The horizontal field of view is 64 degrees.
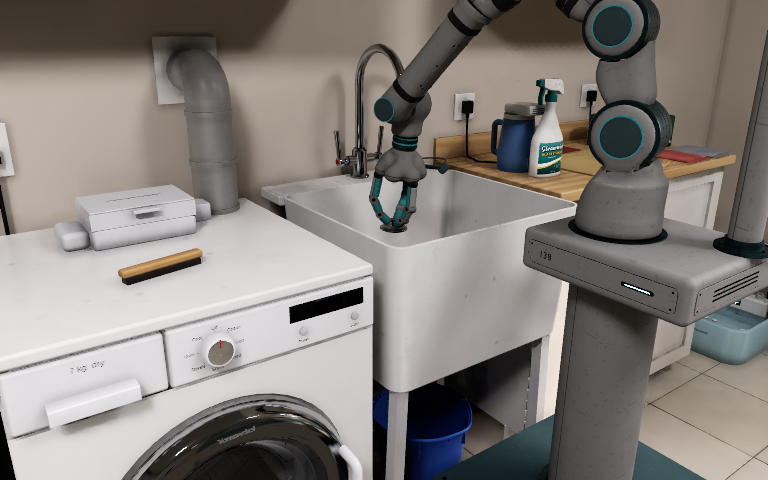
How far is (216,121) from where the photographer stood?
1.342 meters

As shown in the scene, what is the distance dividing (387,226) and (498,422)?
936 mm

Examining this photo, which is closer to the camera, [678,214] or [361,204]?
[361,204]

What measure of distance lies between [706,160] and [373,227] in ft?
3.661

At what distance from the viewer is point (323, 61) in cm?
164.1

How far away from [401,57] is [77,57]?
2.823 ft

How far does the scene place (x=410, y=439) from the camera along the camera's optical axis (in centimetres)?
157.3

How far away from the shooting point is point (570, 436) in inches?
49.05

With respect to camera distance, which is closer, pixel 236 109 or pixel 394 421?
pixel 394 421

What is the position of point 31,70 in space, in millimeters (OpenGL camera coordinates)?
(-721, 347, -1260)

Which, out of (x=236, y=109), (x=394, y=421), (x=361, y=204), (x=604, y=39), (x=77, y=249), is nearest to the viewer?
(x=604, y=39)

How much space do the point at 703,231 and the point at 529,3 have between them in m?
1.176

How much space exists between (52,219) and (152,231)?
30.5 cm

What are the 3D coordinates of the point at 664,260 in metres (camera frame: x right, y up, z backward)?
(0.451, -0.033, -0.990)

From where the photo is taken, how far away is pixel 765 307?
2.595 meters

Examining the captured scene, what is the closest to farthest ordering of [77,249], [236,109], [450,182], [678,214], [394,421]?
1. [77,249]
2. [394,421]
3. [236,109]
4. [450,182]
5. [678,214]

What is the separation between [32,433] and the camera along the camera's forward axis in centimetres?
84.9

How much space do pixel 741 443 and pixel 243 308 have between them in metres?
1.781

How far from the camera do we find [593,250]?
104.2cm

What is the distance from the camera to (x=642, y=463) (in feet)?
4.710

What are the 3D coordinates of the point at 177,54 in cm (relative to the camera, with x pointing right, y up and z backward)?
(-46.2, 41.5, -137.9)

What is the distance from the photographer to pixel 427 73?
124.8cm

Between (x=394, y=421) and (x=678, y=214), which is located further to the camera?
(x=678, y=214)
